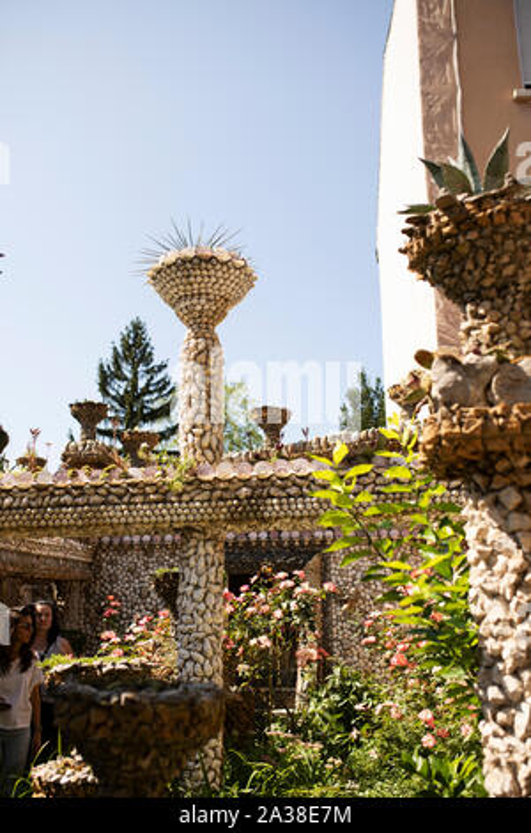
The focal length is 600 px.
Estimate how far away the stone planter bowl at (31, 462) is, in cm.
707.4
